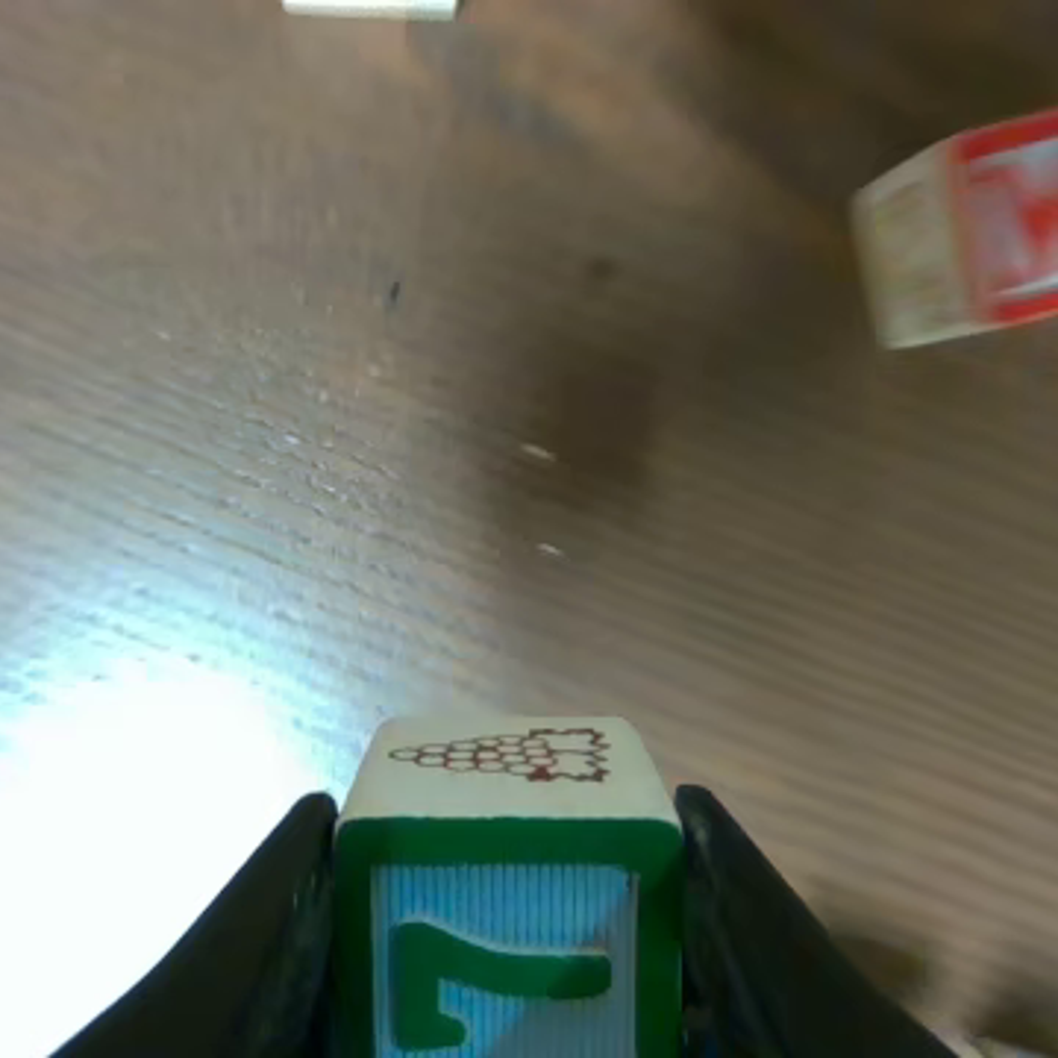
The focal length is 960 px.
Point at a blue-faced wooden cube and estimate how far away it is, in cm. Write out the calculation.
Position in the image: (509, 836)
Edges: (336, 886), (680, 886)
Apparent size = 680 - 336 = 344 px
True size ≈ 2.8 cm
Distance = focal length * true size / apparent size = 960 * 2.8 / 344 = 7.8 cm
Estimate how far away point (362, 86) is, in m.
0.169
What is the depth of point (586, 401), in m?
0.175
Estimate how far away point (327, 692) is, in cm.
17.6
